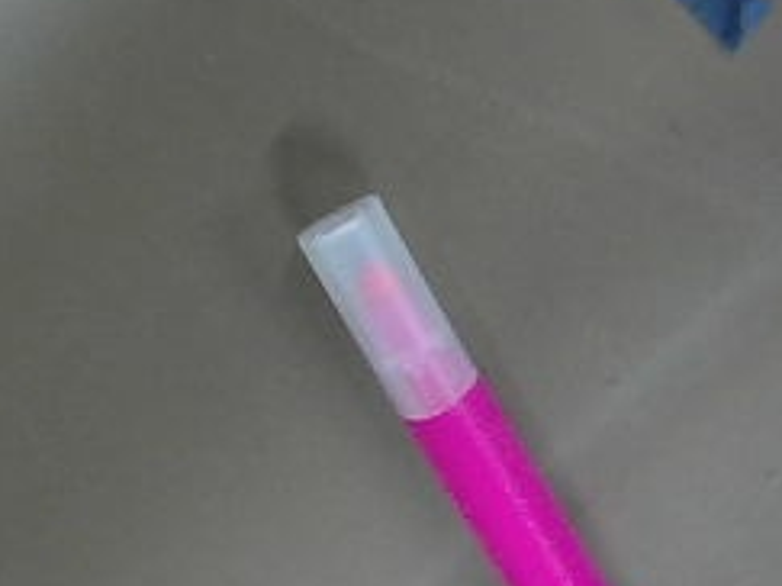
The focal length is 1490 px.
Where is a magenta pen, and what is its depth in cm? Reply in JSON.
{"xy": [355, 249], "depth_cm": 25.3}
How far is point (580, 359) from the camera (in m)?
0.259
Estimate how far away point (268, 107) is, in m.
0.253
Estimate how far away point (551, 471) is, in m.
0.263
